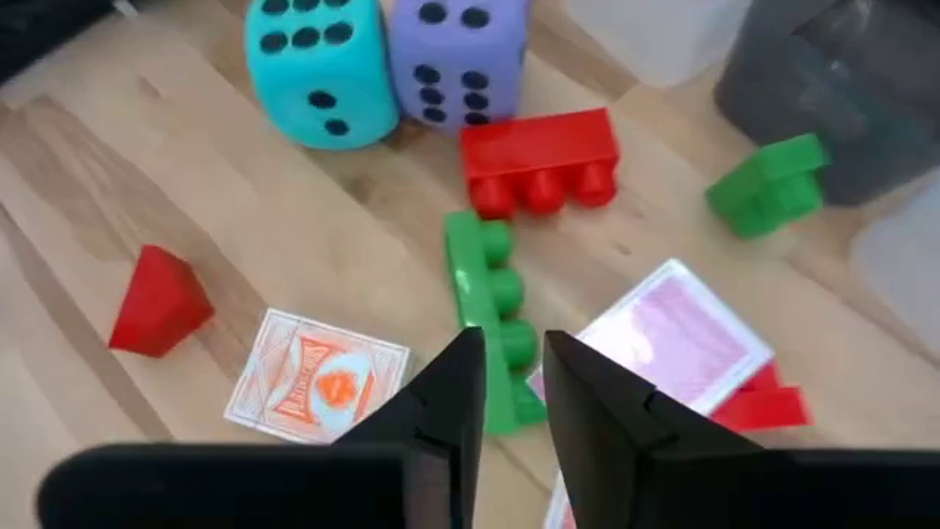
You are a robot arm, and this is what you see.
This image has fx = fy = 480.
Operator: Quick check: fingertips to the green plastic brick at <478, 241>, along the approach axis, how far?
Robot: 6.7 inches
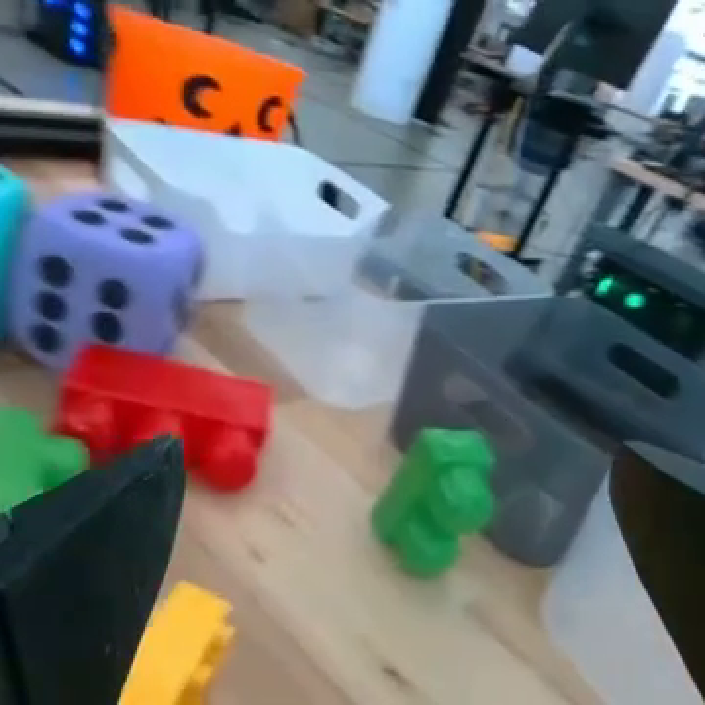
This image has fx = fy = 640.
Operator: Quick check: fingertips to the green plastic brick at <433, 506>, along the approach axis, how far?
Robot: 5.5 inches
